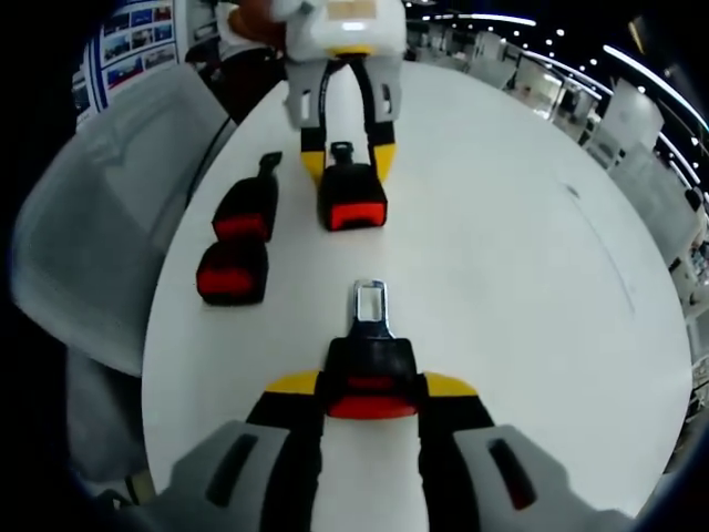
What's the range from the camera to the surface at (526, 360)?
13.9cm or so.
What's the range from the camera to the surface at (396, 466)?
10.4cm or so.
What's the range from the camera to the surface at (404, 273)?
17.7cm or so.
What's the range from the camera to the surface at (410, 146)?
28.9cm or so.
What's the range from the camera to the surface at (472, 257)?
18.9cm or so.
